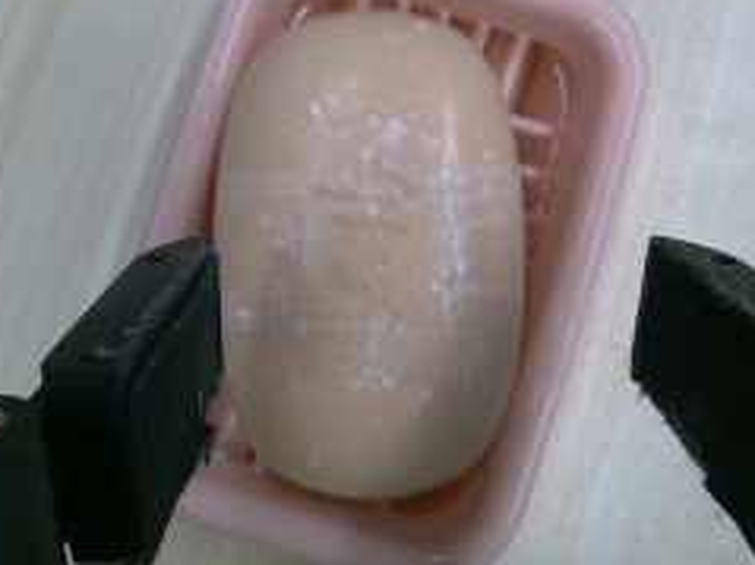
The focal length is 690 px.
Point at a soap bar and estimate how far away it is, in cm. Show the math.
Location: (368, 172)
Opposite edges: (369, 14), (369, 497)
Apparent size = 497 − 14 = 483 px
Actual size ≈ 8.9 cm
Depth = focal length × actual size ÷ apparent size = 690 × 8.9 ÷ 483 = 12.7 cm
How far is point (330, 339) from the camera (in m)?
0.117
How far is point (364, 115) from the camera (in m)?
0.119
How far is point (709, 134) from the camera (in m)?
0.162
